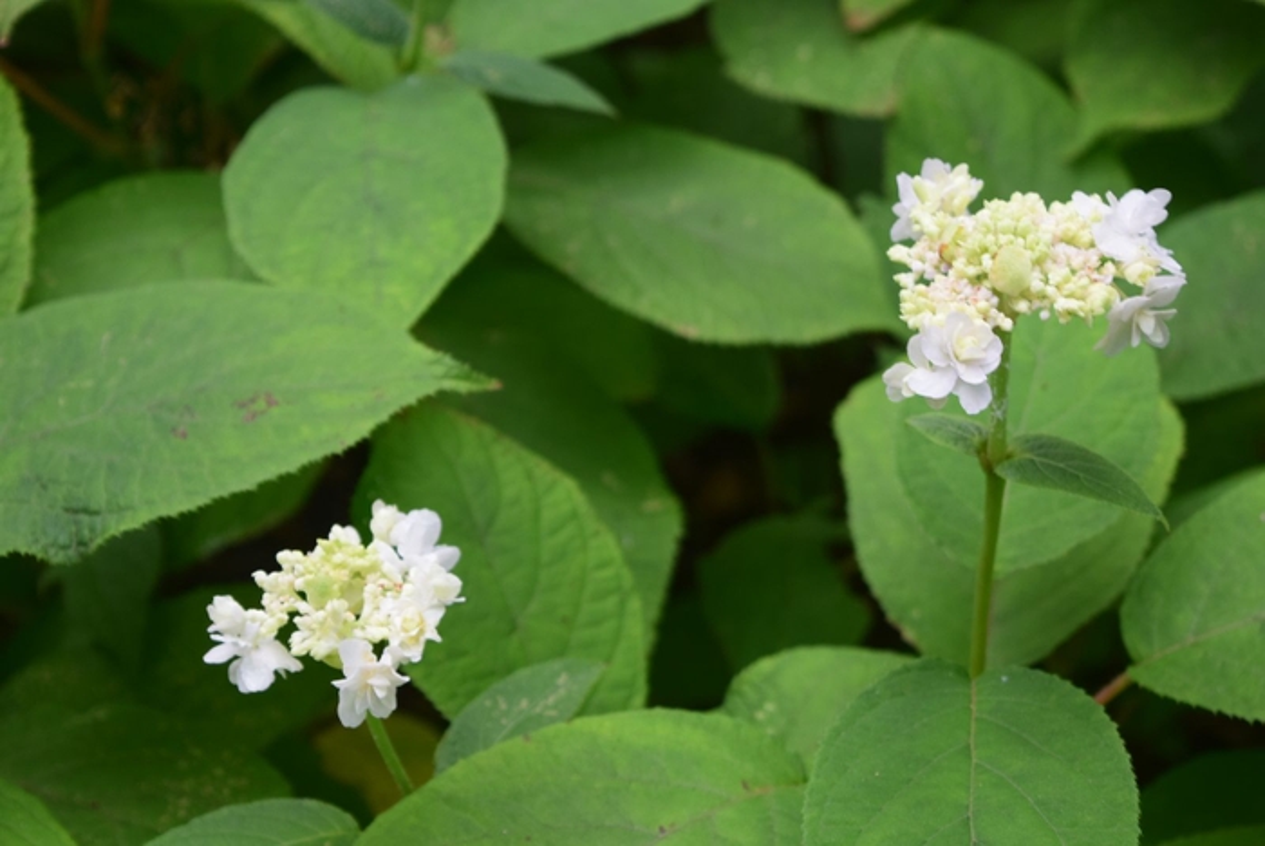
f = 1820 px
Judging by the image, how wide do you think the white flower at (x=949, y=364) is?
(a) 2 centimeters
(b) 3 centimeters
(b)

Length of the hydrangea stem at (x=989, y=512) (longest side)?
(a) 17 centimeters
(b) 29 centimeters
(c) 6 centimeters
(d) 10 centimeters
(d)

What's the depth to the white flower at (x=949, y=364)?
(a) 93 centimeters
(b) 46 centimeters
(b)

